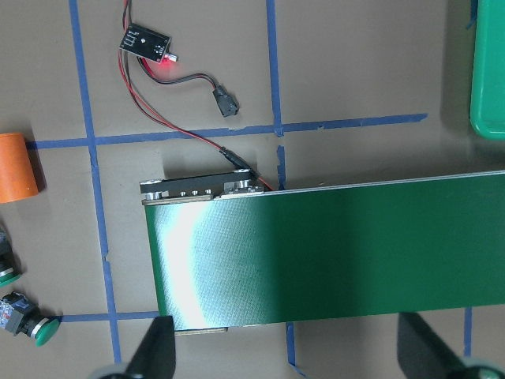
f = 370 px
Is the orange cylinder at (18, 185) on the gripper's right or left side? left
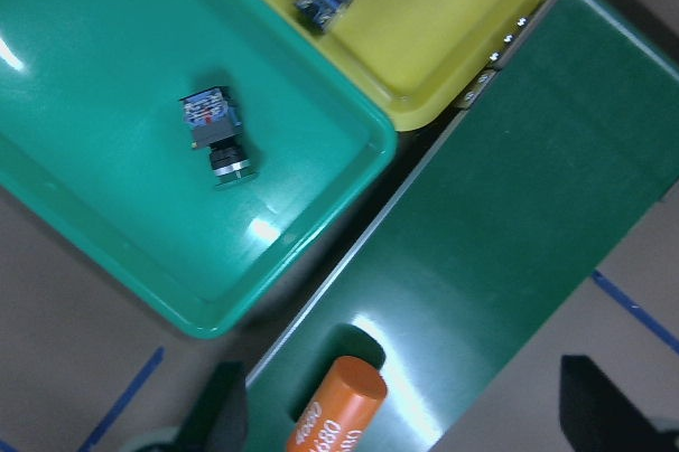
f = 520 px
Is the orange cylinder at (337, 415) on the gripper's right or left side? left
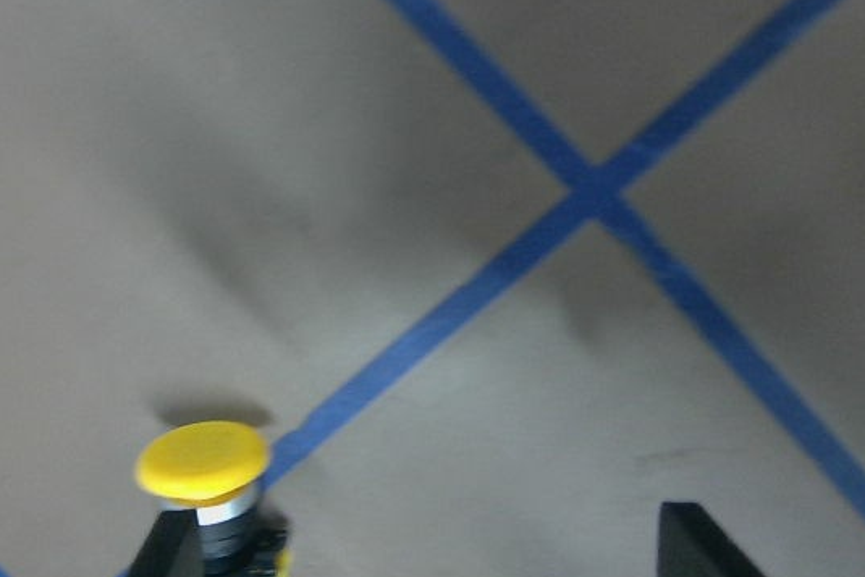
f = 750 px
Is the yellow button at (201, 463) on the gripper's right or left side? left
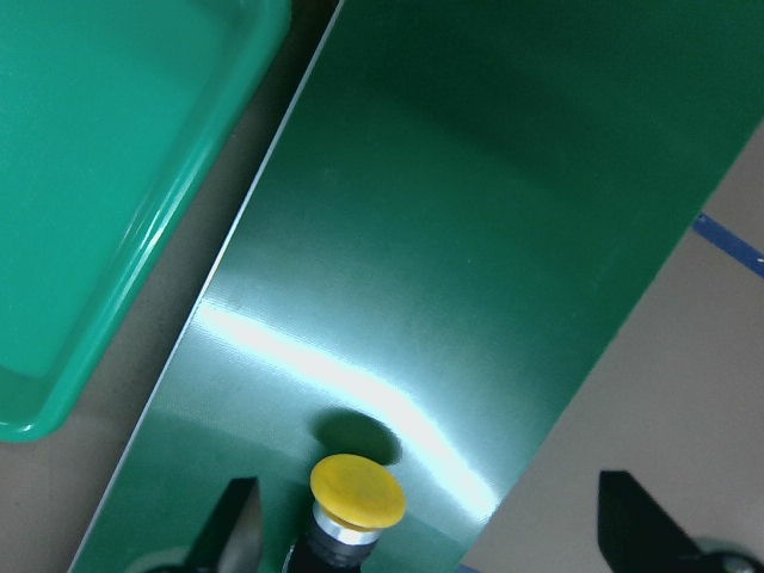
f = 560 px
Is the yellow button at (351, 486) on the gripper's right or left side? left
